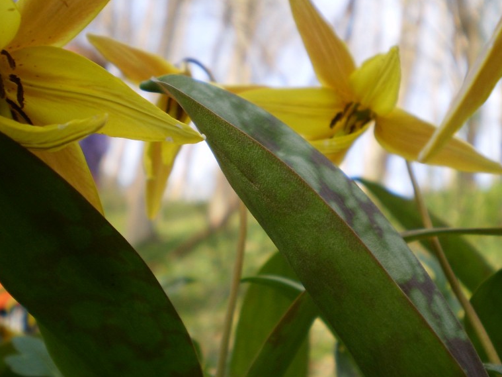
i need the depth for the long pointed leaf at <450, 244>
Maybe 8 in.
